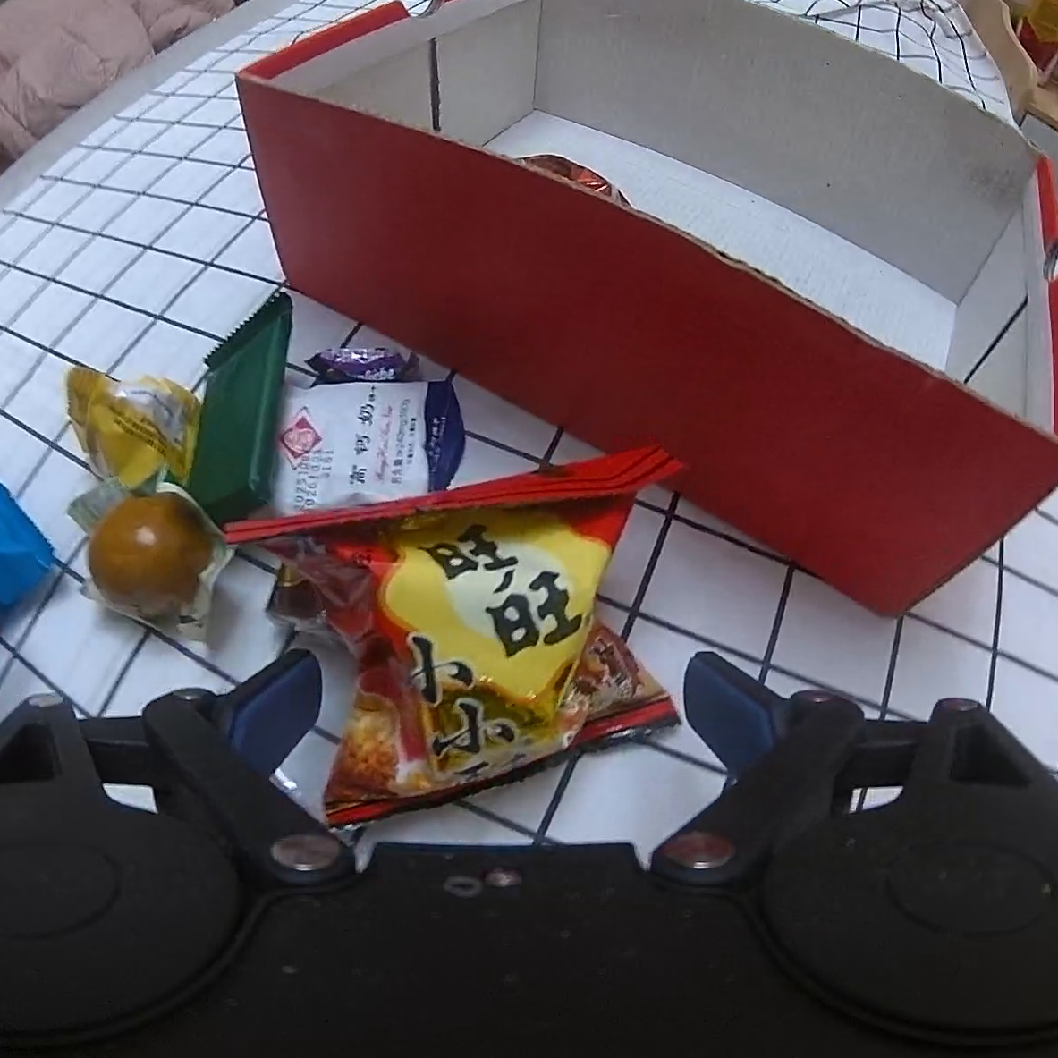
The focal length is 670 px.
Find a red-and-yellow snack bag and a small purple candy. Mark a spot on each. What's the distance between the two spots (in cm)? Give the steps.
Red-and-yellow snack bag: at (495, 600), depth ≈ 13.9 cm
Small purple candy: at (354, 363), depth ≈ 23.0 cm
Offset in the image plane ≈ 8.7 cm
Depth offset = 23.0 - 13.9 = 9.1 cm
Distance = sqrt(offset in the image plane^2 + depth offset^2) = sqrt(8.7^2 + 9.1^2) = 12.6 cm
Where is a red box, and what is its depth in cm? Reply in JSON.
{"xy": [663, 360], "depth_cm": 17.8}
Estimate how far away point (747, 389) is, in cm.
16.6
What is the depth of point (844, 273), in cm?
29.5
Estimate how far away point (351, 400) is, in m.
0.226
